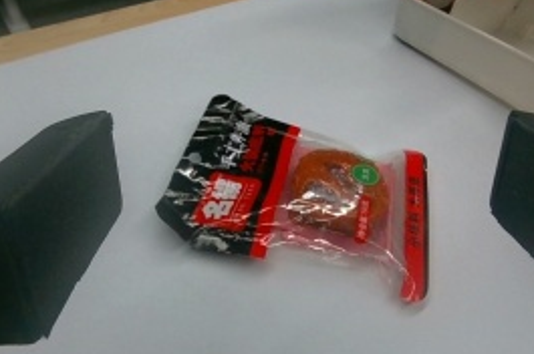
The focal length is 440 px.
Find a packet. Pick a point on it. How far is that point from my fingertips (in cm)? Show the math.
Where the fingertips would meet: at (297, 132), depth: about 10.8 cm
Packet: at (273, 186), depth: about 26.5 cm
Forward = object depth - fingertip depth = 26.5 - 10.8 = 15.7 cm
Right of the fingertips: about -0.8 cm
Down from the fingertips: about 2.6 cm
Straight-line distance = sqrt(forward^2 + right^2 + down^2) = sqrt(15.7^2 + (-0.8)^2 + 2.6^2) = 15.9 cm
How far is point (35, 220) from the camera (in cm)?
6.5
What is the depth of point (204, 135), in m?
0.288
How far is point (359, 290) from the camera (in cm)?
23.7
